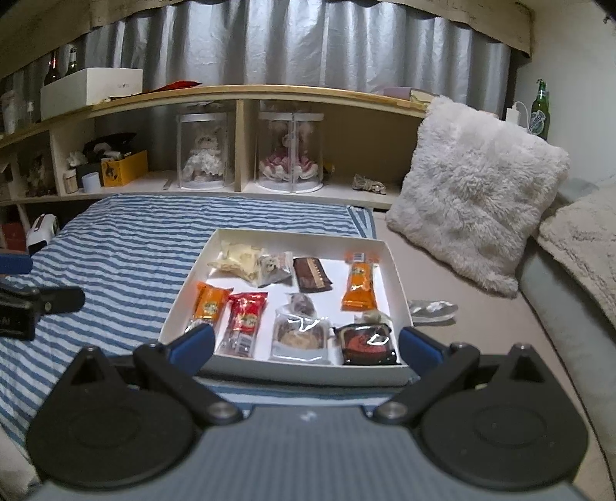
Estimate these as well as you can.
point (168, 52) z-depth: 76 centimeters.
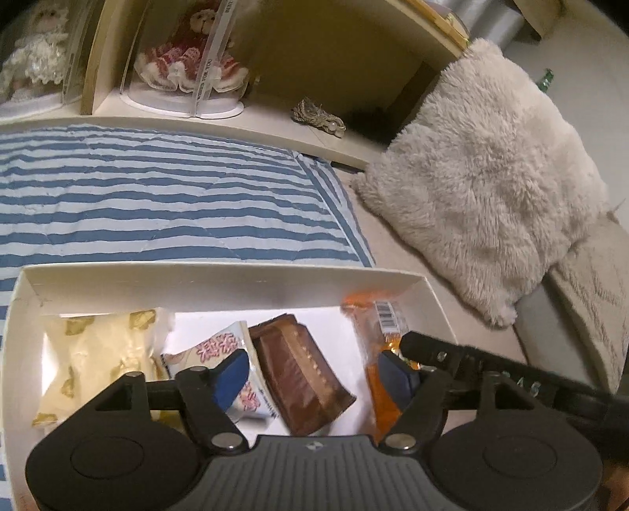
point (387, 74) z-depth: 56 centimeters.
